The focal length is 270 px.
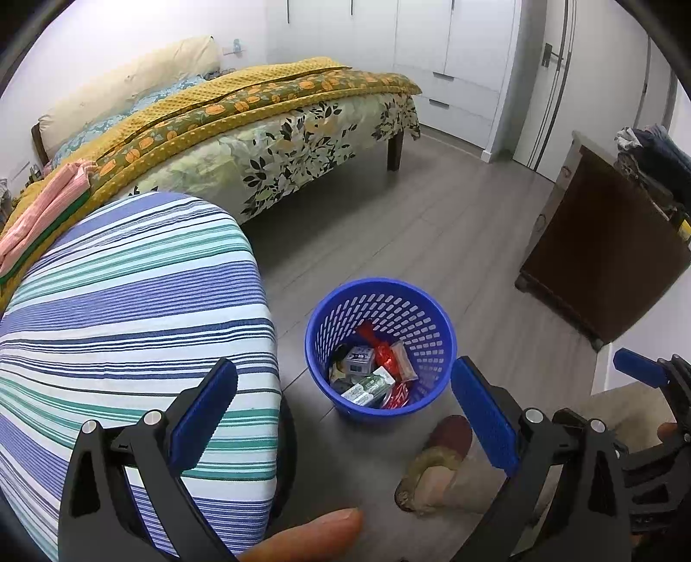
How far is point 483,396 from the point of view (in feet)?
0.263

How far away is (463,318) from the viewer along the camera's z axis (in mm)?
744

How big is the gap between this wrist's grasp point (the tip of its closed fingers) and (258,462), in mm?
96

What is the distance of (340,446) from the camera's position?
1.763 feet

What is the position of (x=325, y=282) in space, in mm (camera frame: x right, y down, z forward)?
(-60, -22, 816)

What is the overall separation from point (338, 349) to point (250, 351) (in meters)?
0.434

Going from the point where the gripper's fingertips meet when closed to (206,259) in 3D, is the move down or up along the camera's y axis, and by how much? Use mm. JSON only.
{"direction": "up", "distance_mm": 65}

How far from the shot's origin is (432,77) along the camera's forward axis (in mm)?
1264

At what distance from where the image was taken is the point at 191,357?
18.0 cm

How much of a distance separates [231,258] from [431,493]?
0.510 m

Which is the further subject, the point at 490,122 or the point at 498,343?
the point at 490,122

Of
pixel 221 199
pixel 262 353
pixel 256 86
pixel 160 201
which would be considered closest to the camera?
pixel 262 353

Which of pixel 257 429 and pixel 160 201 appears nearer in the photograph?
pixel 257 429

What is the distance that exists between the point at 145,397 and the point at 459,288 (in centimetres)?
85.3

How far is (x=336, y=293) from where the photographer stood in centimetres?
47.4

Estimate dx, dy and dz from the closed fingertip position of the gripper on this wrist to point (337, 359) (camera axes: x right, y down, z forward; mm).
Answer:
(-18, 128, 472)

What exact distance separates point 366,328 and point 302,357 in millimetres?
196

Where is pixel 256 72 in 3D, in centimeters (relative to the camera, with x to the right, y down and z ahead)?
(-38.8, -95.3, 82.6)

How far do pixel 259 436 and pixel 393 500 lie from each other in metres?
0.522

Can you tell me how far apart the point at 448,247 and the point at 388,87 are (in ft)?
2.208

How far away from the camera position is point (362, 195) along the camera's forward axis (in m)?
1.099

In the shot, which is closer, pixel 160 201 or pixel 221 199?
pixel 160 201

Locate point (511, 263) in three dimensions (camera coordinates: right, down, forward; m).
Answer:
(0.657, -0.101, 0.888)

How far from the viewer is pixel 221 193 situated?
0.575m

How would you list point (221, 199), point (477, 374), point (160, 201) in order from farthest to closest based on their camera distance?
point (221, 199) → point (160, 201) → point (477, 374)

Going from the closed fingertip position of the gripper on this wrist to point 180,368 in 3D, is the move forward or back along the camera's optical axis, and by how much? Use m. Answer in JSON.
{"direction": "forward", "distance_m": 0.043}

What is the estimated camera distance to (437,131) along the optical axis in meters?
1.554
